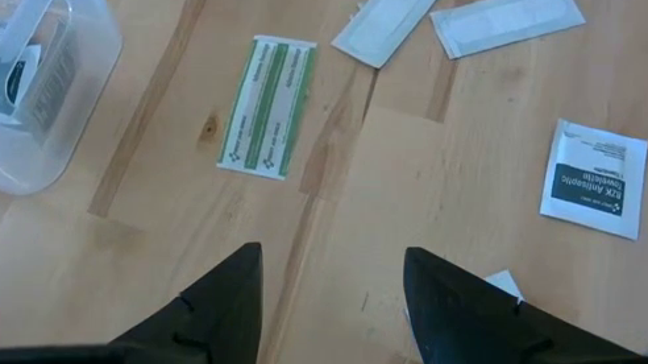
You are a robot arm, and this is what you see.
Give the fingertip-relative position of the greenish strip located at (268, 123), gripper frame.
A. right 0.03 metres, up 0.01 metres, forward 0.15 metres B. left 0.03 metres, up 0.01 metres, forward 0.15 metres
B
